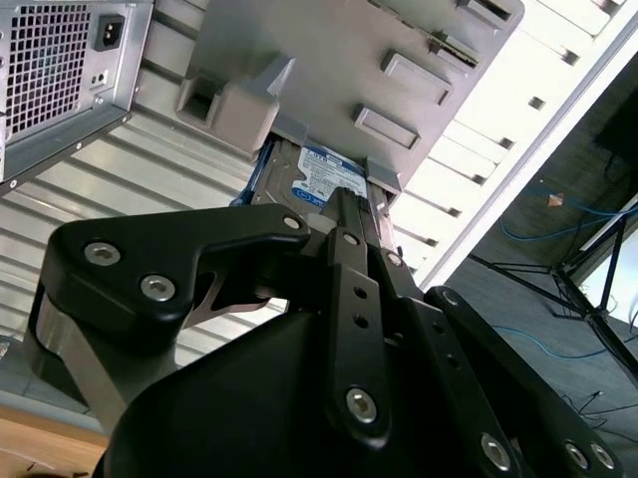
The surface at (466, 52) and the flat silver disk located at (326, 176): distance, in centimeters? 13.7 cm
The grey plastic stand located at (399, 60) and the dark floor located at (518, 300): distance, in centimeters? 140.9 cm
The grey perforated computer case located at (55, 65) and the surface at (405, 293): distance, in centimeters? 25.6 cm
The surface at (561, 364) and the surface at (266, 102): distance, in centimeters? 187.6 cm
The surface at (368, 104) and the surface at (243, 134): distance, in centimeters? 15.7 cm
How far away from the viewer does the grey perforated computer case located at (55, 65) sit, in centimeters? 23.9 cm
